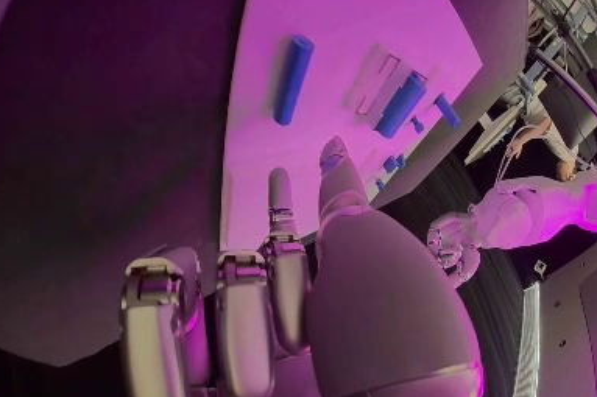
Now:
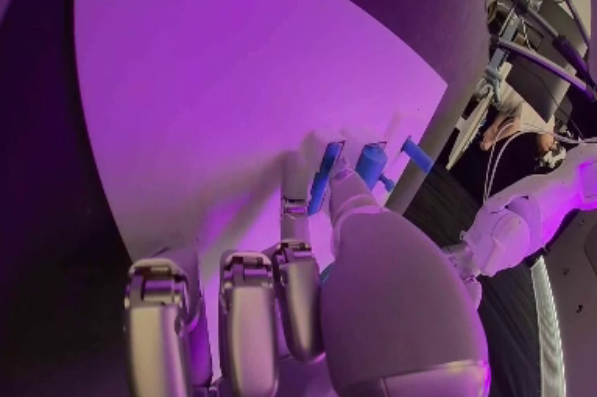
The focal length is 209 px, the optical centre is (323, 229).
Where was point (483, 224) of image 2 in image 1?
[491, 201]
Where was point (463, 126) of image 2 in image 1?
[488, 126]
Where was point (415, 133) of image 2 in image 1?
[449, 92]
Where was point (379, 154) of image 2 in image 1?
[421, 85]
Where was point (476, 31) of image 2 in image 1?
[515, 32]
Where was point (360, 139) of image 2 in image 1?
[411, 65]
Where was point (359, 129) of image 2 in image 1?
[409, 61]
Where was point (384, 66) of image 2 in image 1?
[437, 20]
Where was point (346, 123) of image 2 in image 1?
[402, 51]
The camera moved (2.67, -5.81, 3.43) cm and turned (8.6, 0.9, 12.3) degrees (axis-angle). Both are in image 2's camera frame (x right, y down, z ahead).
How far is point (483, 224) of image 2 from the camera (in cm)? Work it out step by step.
Match in image 1: (491, 201)
Lens distortion: too large to triangulate
Depth by eye: about 31.7 cm
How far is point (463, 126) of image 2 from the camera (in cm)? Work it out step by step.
Match in image 1: (488, 126)
Lens distortion: too large to triangulate
Depth by eye: about 125.1 cm
